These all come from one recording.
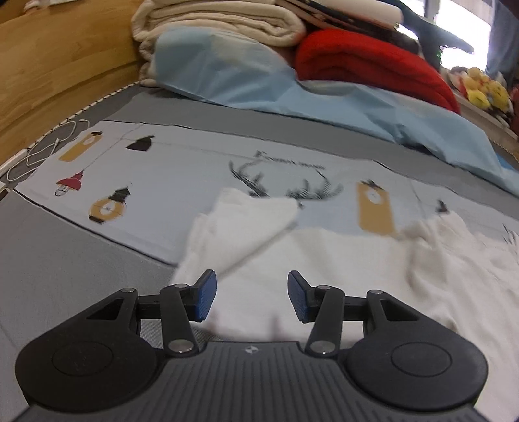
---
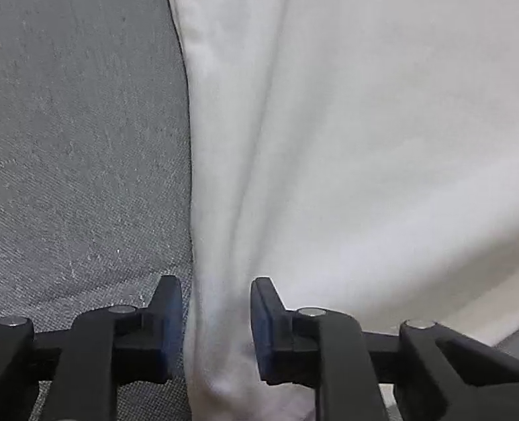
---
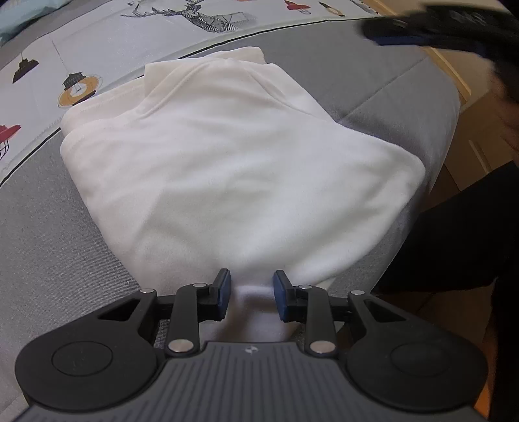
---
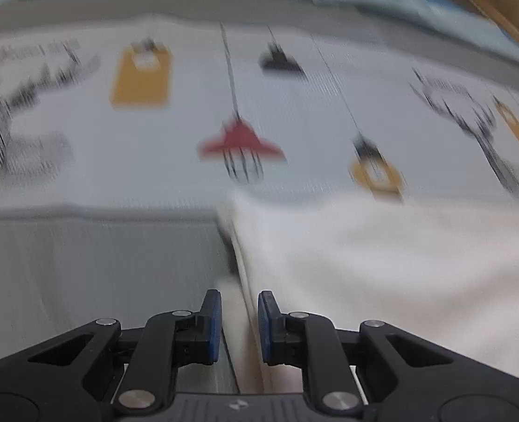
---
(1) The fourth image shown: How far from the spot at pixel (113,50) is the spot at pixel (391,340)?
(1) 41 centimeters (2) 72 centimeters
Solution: (1)
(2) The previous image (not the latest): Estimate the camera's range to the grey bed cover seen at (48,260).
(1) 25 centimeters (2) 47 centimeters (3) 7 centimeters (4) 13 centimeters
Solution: (4)
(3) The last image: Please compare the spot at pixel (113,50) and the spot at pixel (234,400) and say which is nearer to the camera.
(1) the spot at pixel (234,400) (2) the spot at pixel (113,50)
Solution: (1)
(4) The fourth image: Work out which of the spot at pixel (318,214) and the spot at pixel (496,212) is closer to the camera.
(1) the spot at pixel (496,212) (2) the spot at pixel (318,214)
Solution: (2)
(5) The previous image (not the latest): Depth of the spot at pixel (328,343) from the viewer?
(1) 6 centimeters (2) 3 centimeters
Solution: (1)
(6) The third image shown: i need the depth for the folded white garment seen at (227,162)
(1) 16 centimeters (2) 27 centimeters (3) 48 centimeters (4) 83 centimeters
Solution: (1)
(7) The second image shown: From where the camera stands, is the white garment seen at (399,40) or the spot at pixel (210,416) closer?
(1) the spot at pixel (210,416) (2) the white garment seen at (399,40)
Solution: (1)
